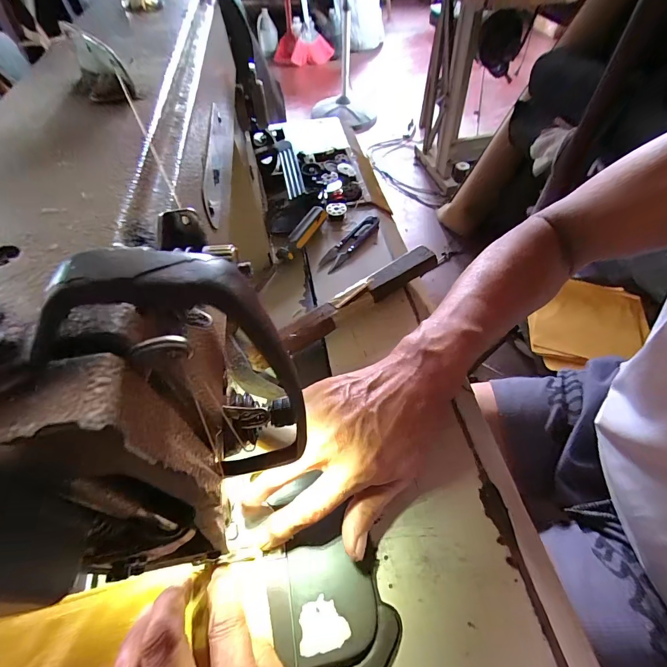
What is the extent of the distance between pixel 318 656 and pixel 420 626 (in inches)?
2.39

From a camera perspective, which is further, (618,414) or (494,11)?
(494,11)

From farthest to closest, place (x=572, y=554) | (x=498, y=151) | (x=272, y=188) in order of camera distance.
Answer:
(x=498, y=151) > (x=272, y=188) > (x=572, y=554)

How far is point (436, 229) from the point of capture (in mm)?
1625

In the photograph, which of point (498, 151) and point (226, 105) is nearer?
point (226, 105)

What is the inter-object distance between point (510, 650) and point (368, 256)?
34.3 centimetres

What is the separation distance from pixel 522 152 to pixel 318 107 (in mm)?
1592

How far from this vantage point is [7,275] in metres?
0.083

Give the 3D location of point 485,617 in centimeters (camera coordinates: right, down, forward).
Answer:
(8.9, 16.7, 21.1)

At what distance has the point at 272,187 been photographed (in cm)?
48.5

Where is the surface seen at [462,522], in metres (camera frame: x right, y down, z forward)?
(0.087, 0.127, 0.241)

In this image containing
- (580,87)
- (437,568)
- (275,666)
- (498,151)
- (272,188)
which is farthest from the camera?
(498,151)

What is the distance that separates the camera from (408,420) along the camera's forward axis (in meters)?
0.234

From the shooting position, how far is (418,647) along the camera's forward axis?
20.2cm

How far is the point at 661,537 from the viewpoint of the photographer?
0.944 ft

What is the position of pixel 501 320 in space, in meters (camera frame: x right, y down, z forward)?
(0.143, -0.011, 0.303)

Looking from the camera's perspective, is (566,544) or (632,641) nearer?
(632,641)

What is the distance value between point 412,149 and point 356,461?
88.24 inches

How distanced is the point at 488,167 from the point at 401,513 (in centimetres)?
141.6

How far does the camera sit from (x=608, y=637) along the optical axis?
310 mm

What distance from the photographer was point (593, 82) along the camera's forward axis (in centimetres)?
104.5

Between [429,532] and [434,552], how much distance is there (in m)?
0.012

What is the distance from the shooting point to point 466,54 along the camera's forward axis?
4.752 ft
